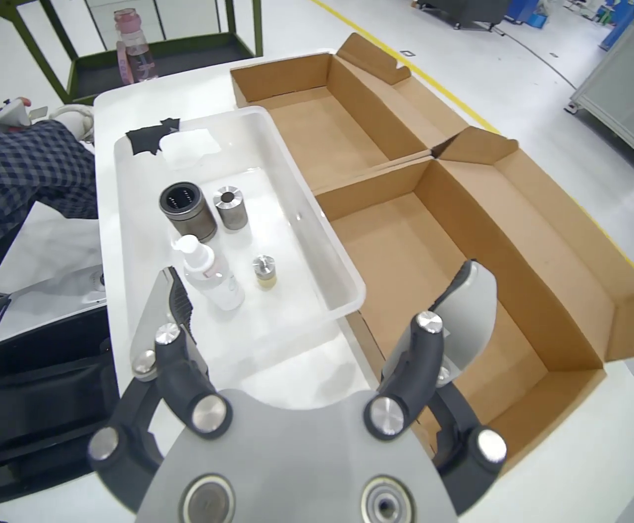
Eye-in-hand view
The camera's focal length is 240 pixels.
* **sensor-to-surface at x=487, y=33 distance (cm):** 291.4
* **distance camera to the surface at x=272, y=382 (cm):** 25.9
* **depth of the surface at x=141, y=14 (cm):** 128.8
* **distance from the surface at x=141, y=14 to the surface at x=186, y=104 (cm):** 162.0
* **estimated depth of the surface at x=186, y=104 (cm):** 46.7
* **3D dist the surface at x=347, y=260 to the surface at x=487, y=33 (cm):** 467.5
